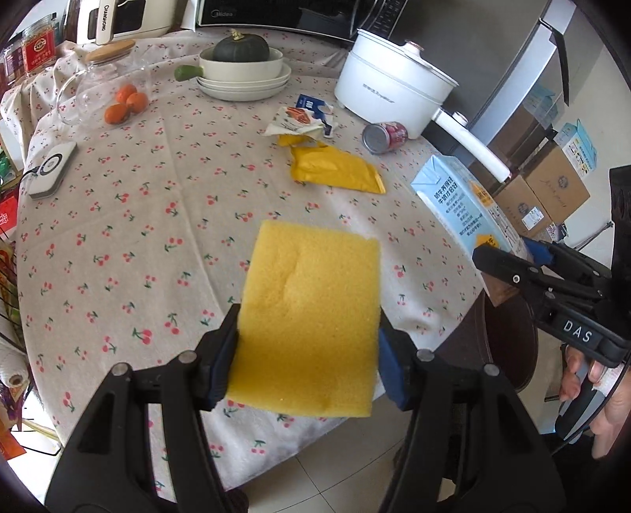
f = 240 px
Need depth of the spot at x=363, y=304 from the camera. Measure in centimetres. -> It's 10.3 cm away.
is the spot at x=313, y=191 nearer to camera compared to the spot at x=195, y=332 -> No
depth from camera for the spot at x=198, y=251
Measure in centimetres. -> Maybe 20.5 cm.
